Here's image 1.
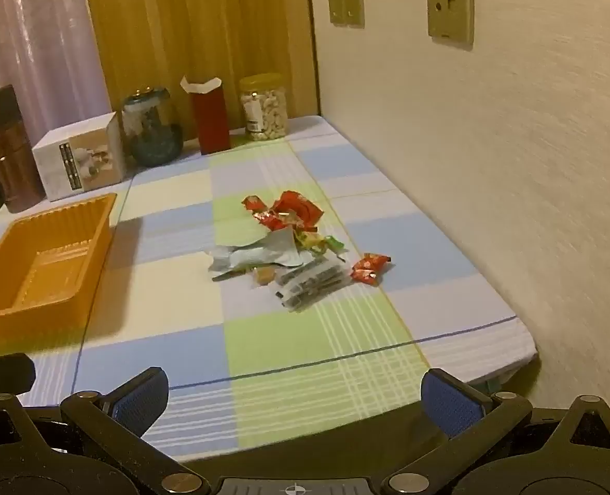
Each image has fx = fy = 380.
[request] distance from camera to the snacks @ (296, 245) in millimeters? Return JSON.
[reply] {"estimate_mm": 486}
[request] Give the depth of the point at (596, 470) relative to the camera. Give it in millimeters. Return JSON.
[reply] {"estimate_mm": 47}
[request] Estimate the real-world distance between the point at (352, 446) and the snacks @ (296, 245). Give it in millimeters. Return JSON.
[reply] {"estimate_mm": 258}
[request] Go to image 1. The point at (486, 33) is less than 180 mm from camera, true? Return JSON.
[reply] {"estimate": false}
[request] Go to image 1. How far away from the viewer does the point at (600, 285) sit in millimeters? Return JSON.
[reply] {"estimate_mm": 248}
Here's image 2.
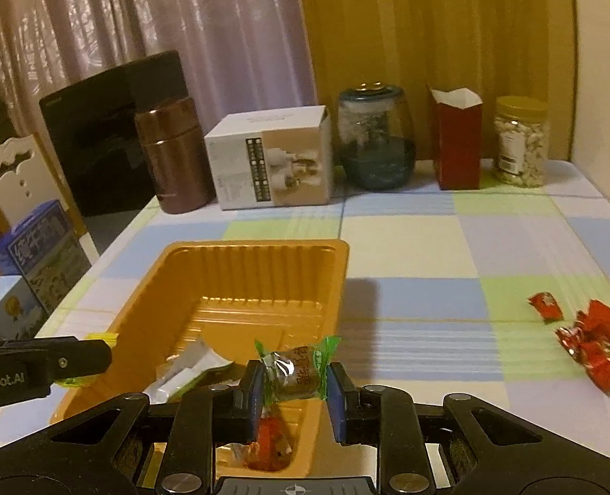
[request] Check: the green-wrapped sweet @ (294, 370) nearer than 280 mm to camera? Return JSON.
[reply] {"estimate": true}
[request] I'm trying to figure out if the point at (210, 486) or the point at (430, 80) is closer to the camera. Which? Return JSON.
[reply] {"estimate": "point at (210, 486)"}
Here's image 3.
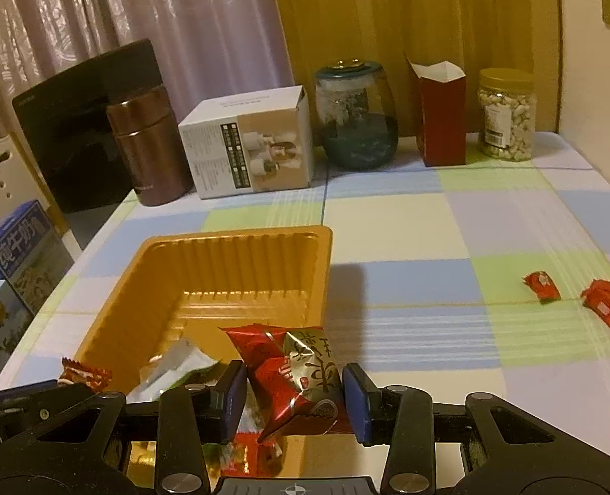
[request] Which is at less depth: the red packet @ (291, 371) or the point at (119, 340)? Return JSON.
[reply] {"estimate": "red packet @ (291, 371)"}
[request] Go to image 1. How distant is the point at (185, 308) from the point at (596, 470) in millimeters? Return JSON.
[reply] {"estimate_mm": 425}
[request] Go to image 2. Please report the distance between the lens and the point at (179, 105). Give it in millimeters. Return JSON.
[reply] {"estimate_mm": 602}
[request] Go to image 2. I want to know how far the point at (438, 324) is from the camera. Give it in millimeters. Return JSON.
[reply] {"estimate_mm": 367}
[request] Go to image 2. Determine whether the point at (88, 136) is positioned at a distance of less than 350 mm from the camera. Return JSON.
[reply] {"estimate": false}
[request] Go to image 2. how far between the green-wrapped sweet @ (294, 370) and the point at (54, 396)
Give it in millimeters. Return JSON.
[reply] {"estimate_mm": 367}
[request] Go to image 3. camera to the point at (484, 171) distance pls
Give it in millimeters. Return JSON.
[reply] {"estimate_mm": 550}
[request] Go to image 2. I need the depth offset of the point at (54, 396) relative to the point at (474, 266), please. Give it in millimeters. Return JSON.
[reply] {"estimate_mm": -90}
